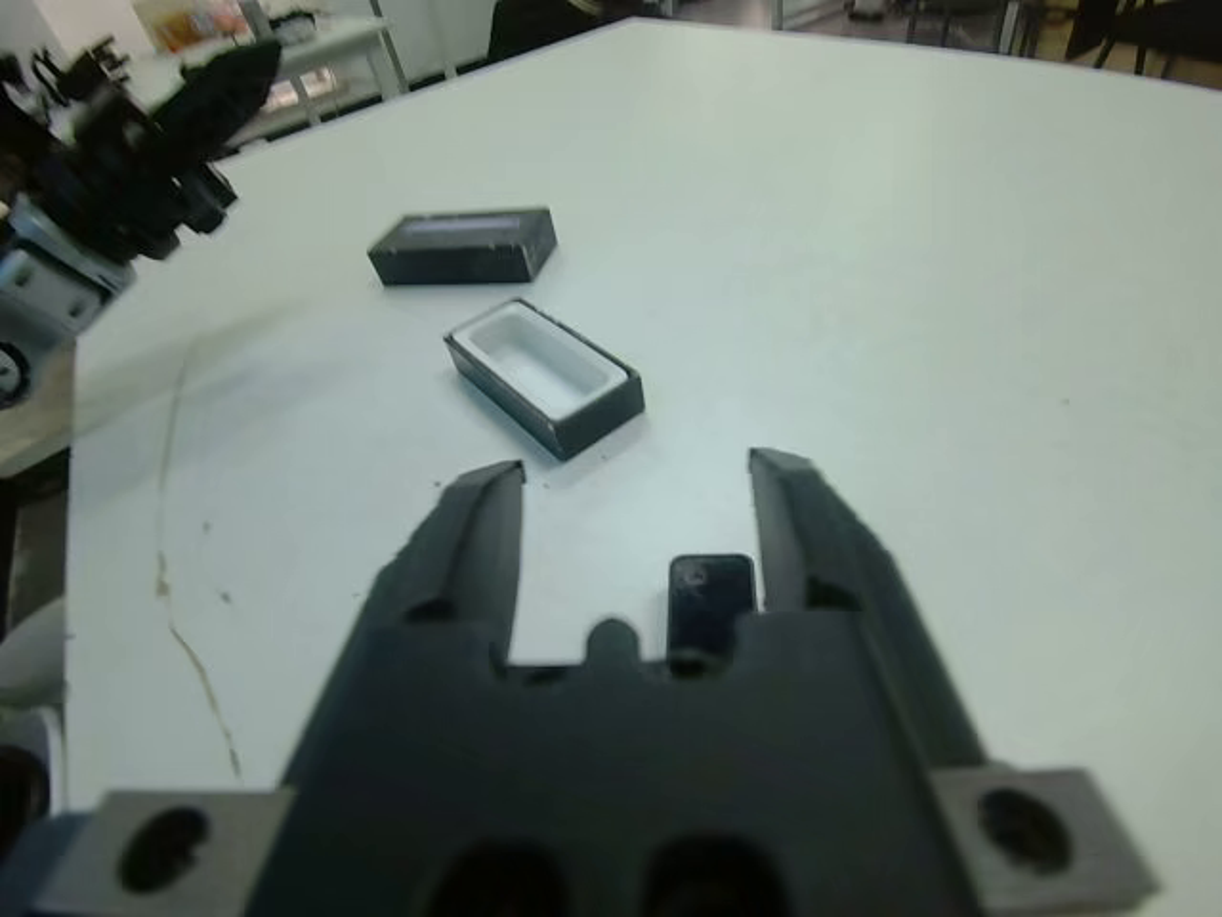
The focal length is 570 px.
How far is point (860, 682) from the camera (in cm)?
5.6
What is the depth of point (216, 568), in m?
0.238
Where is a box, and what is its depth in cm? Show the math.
Pixel: (554, 381)
Edge pixels: (509, 413), (579, 334)
Size in the image = √((579 − 509)² + (413 − 334)²) = 106 px
Actual size ≈ 5.3 cm
Depth = focal length × actual size / size in the image = 570 × 5.3 / 106 = 28.5 cm
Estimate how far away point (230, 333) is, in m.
0.379
